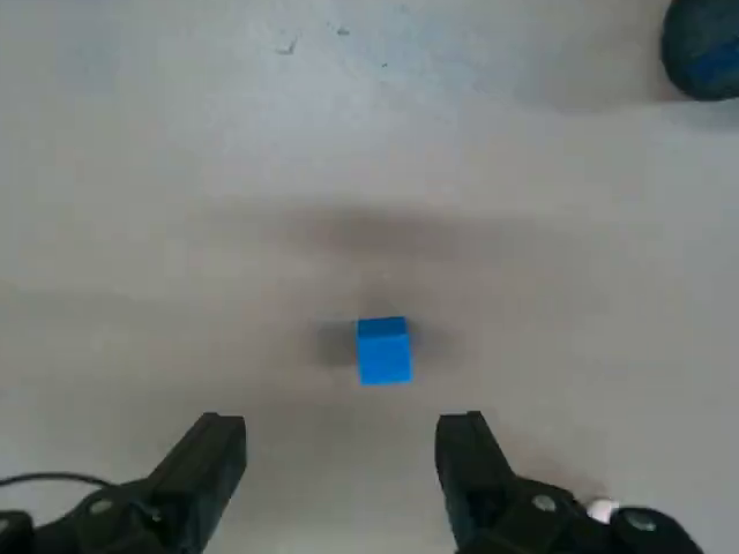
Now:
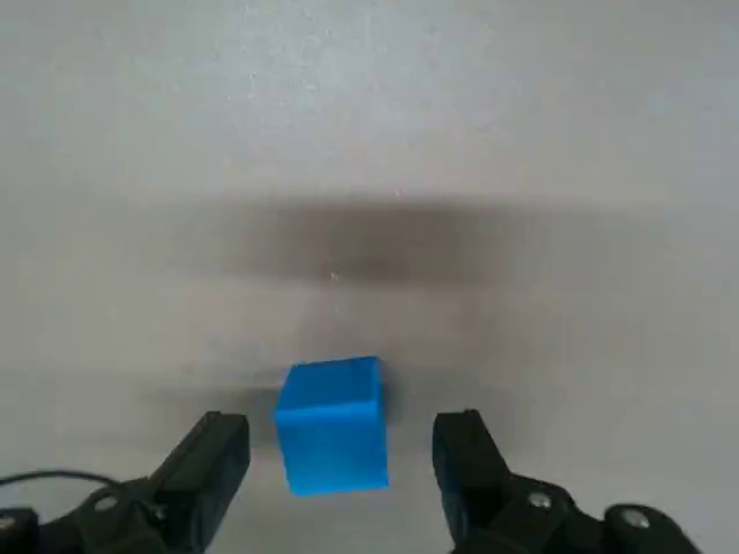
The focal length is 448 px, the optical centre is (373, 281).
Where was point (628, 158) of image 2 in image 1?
[541, 219]
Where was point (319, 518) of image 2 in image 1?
[364, 412]
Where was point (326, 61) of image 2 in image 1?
[390, 164]
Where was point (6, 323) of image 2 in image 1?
[200, 291]
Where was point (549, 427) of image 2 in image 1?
[497, 361]
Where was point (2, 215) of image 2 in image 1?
[209, 232]
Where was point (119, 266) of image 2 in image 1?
[268, 262]
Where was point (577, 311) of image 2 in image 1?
[513, 296]
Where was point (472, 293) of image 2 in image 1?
[458, 285]
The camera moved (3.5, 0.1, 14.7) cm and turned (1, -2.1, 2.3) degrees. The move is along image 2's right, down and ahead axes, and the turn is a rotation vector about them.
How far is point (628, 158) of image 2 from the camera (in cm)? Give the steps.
Match in image 1: (541, 219)
Lens distortion: small
Corrected for the turn = (541, 219) rotated by (-1, 2.1, -2.3) degrees = (557, 219)
Shift in x = 557 - 628 = -71 px
Pixels from centre = 557 - 373 = 184 px
Depth = (focal length * move right - pixels from centre * move ahead) / shift = (448 * 3.5 - 184 * 14.7) / (-71) = (1568 - 2704.8) / (-71) = -1136.8 / (-71) = 16.0 cm
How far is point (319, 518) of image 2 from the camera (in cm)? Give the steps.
Match in image 1: (364, 412)
Lens distortion: small
Corrected for the turn = (364, 412) rotated by (-1, 2.1, -2.3) degrees = (386, 420)
Shift in y = 420 - 518 = -98 px
Pixels from centre = 420 - 281 = 139 px
Depth = (focal length * move down - pixels from centre * move ahead) / shift = (448 * 0.1 - 139 * 14.7) / (-98) = (44.8 - 2043.3) / (-98) = -1998.5 / (-98) = 20.4 cm
